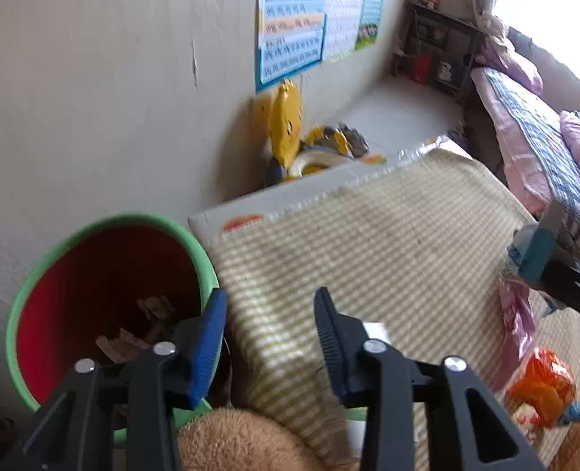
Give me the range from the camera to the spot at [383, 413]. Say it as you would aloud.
five centimetres
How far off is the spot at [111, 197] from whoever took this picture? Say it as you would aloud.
forty centimetres
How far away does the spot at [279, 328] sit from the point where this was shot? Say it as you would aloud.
twenty-three centimetres
